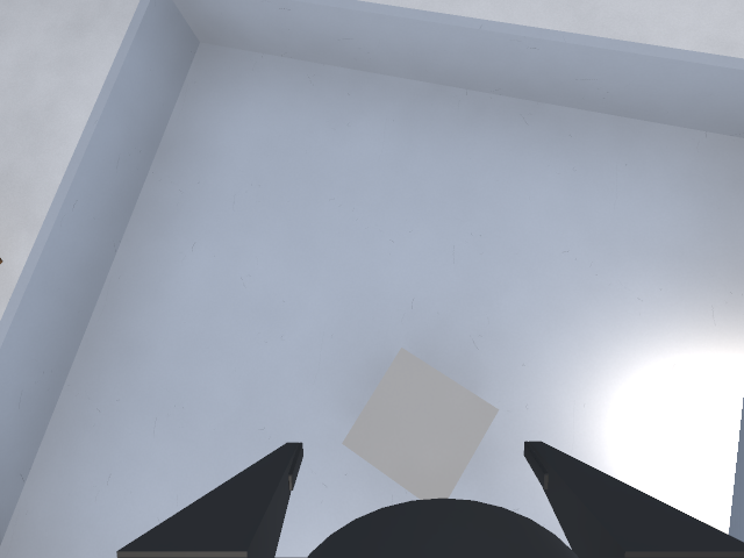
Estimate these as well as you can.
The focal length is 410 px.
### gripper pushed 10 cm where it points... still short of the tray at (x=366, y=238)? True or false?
False

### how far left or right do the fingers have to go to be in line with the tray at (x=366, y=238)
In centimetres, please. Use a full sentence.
In the left-right direction, the tray at (x=366, y=238) is displaced from the claw by 1.6 cm to the left.

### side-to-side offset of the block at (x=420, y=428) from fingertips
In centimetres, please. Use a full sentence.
The left/right gap between the gripper fingers and the block at (x=420, y=428) measures 0.1 cm to the right.

